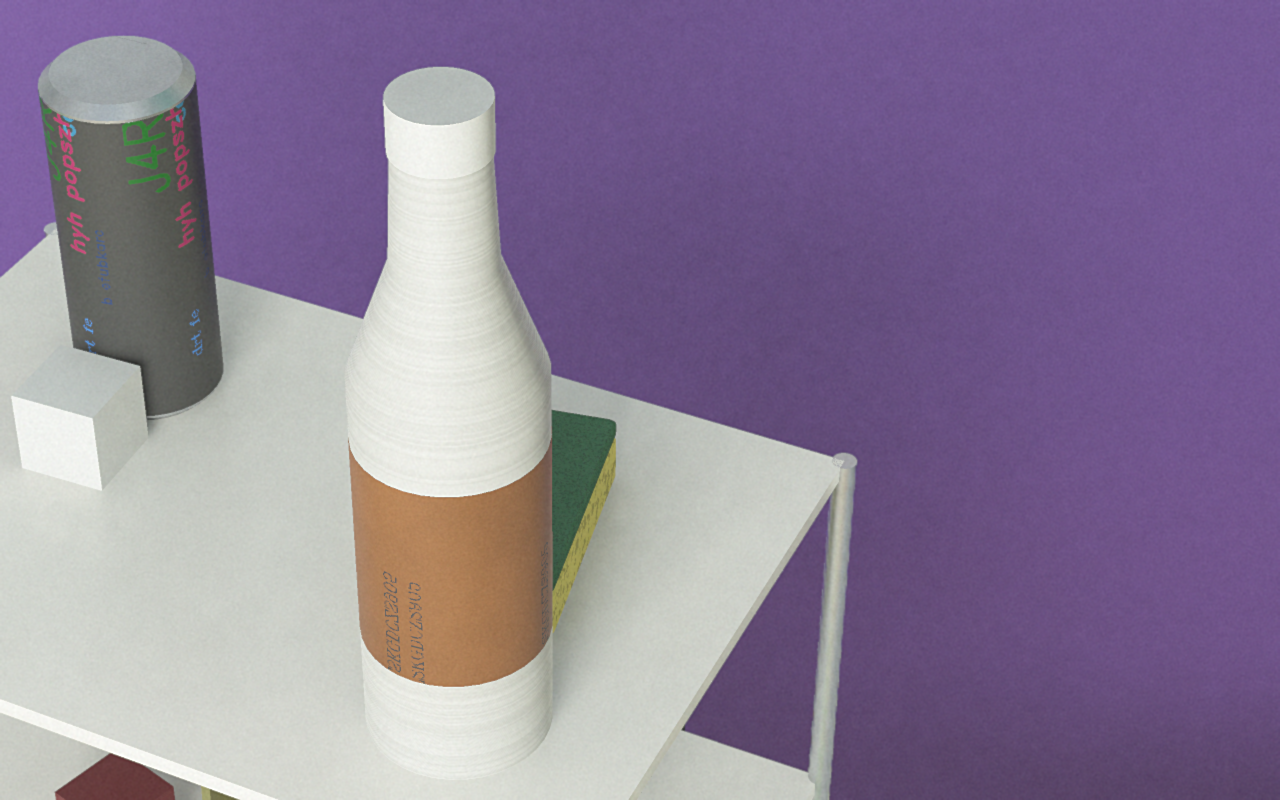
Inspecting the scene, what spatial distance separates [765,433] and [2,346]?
2.140 feet

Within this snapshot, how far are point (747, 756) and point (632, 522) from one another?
17.4 cm

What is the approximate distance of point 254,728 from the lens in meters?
0.881

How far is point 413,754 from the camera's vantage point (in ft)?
2.827

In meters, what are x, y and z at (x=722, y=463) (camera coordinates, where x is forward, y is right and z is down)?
(0.990, 0.030, 0.023)

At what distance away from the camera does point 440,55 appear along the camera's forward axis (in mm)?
1434

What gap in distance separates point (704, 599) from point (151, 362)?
0.217 metres

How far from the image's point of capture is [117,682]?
0.897m

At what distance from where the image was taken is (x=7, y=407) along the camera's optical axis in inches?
39.73

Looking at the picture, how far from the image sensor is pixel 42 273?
1.076 metres

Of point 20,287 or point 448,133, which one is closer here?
point 448,133

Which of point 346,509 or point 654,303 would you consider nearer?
point 346,509

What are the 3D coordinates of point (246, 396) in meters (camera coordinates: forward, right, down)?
(1.017, -0.144, -0.001)

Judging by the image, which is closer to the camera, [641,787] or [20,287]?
[641,787]

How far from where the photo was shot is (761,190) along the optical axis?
150.5 centimetres

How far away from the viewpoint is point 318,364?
1.033m

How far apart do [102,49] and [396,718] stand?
26.2 cm
